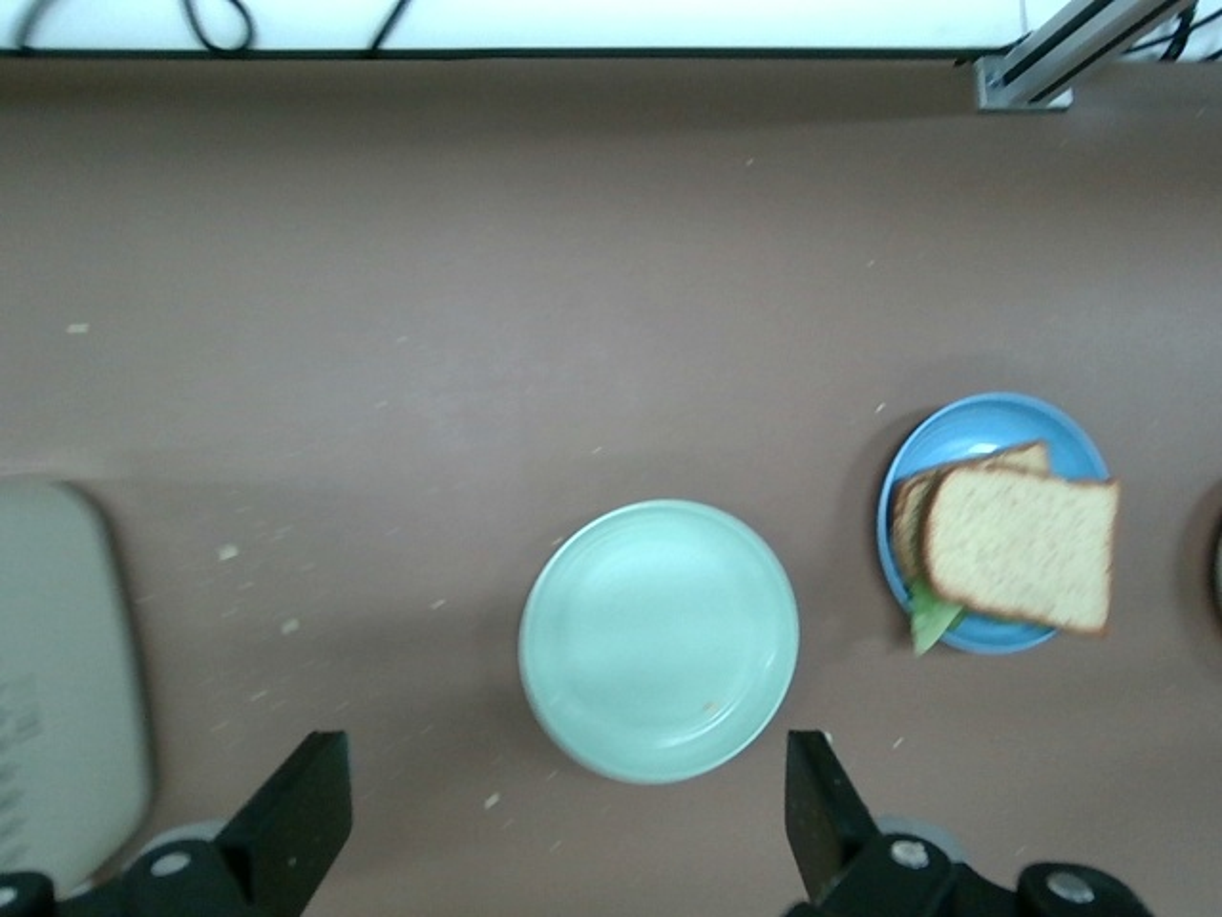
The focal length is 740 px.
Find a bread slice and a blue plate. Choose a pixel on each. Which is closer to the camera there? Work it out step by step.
Bread slice: pixel (1016, 543), depth: about 52.4 cm
Blue plate: pixel (978, 425), depth: about 58.4 cm
Compare the depths: 52.4 < 58.4
Answer: bread slice
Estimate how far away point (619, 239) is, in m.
0.549
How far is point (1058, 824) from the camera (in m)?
0.600
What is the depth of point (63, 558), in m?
0.429
